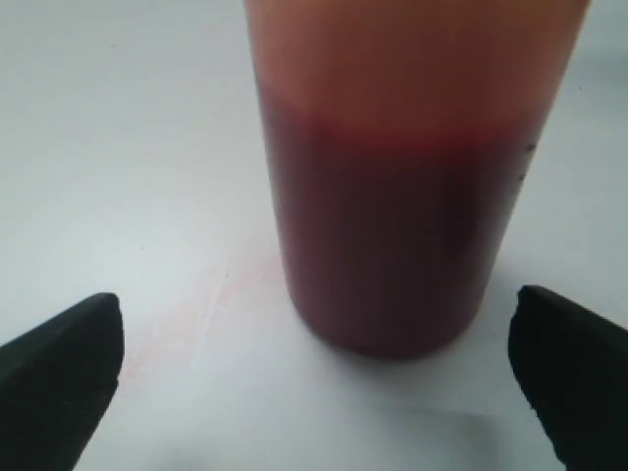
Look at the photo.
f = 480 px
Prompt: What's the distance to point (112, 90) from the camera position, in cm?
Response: 26.7 centimeters

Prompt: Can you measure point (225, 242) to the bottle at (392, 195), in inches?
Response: 4.1 inches

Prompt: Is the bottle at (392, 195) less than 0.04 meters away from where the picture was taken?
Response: no

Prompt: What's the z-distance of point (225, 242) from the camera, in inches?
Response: 7.4 inches

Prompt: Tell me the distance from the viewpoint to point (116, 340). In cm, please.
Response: 10.3 centimeters

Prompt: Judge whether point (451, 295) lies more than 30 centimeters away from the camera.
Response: no

